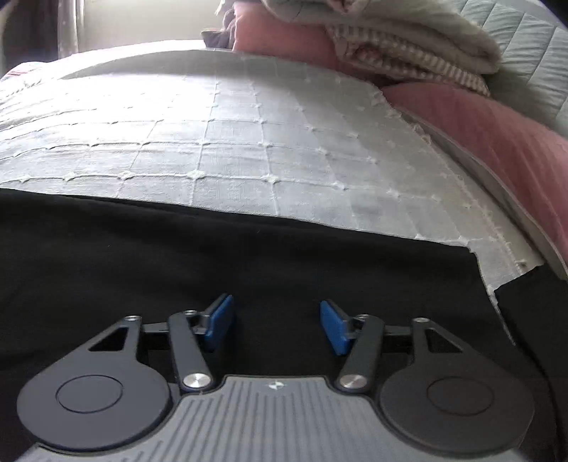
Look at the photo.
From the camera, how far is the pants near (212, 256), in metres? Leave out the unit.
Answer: 0.174
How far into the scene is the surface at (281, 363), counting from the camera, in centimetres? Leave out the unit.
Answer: 13.4
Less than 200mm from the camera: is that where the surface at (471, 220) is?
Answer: No
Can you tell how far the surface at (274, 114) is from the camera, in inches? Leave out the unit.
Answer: 13.9
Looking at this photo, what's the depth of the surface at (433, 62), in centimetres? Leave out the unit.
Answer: 45.4
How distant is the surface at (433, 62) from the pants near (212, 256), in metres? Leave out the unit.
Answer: 0.681
